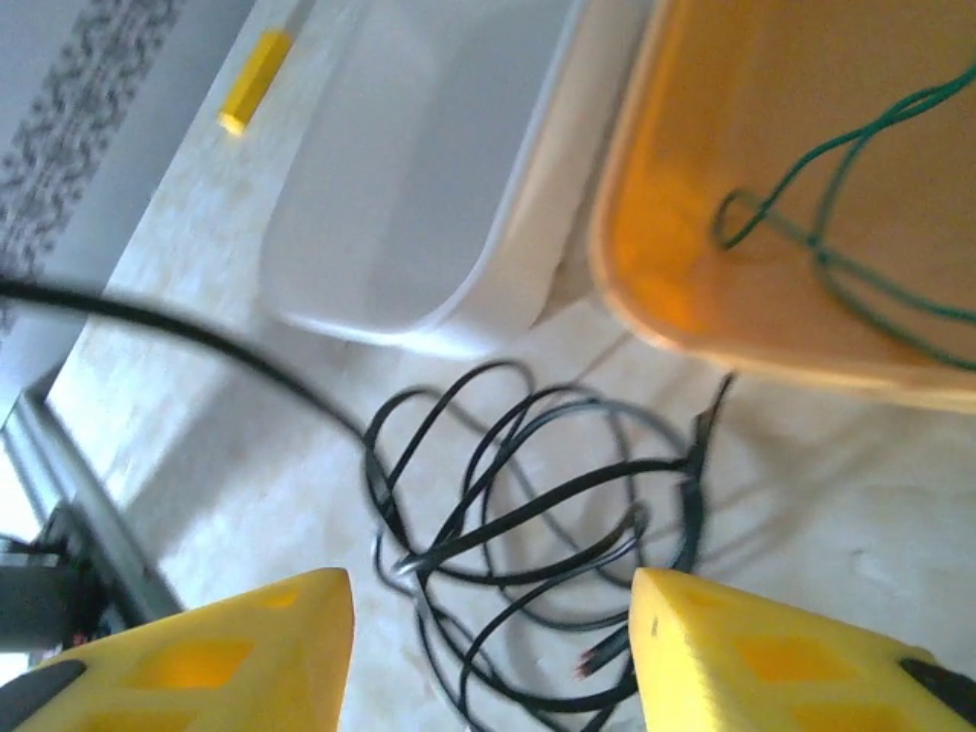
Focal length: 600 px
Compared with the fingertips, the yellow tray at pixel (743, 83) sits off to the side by 11 cm to the right.
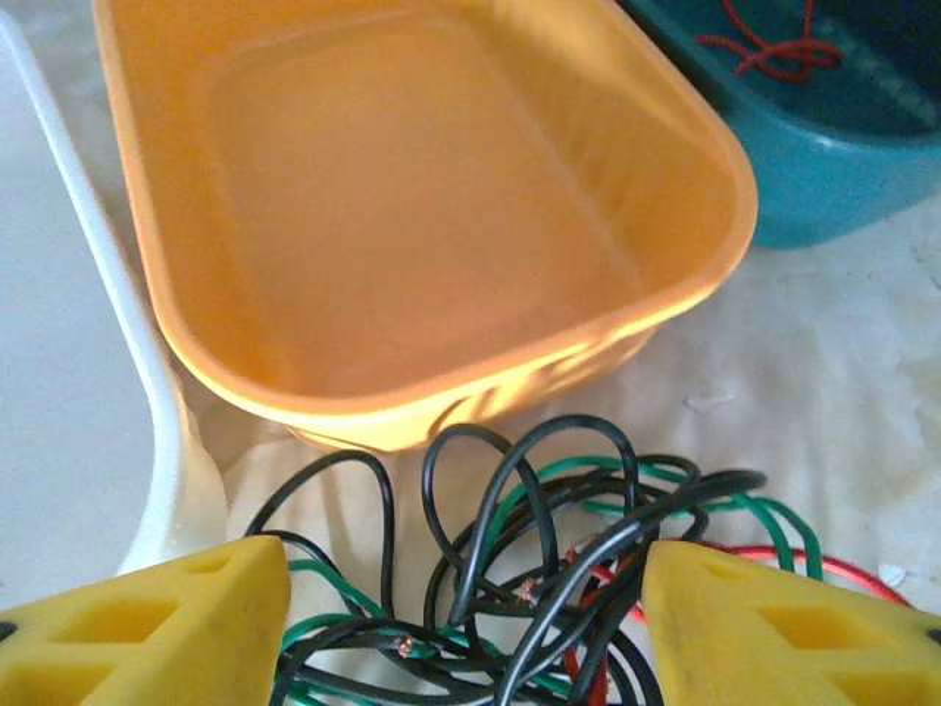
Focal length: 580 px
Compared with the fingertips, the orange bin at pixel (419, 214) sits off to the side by 2 cm to the left.
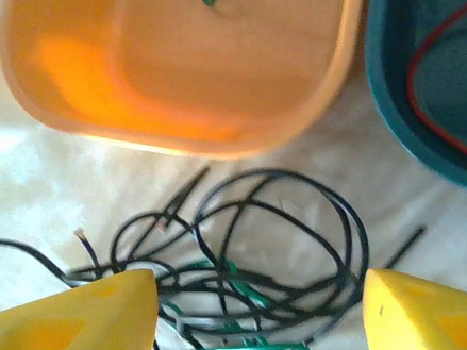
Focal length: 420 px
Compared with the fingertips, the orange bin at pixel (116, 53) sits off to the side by 8 cm to the left.
